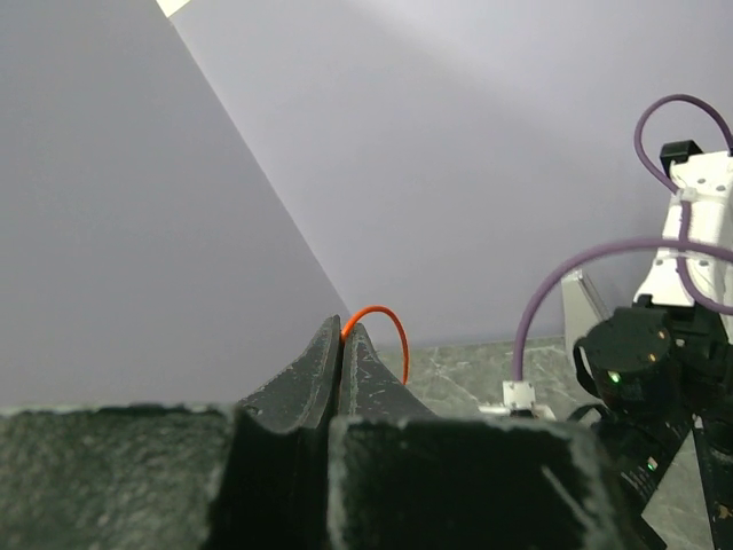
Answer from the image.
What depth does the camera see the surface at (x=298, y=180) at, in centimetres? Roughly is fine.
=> around 99 centimetres
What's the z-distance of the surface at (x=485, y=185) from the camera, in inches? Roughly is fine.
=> around 33 inches
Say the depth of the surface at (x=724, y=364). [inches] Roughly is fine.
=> around 14 inches
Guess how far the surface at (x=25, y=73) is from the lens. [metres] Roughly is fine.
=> around 0.64 metres
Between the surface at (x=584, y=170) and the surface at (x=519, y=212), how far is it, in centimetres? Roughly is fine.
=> around 13 centimetres
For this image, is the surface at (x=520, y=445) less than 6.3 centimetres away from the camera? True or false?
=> true
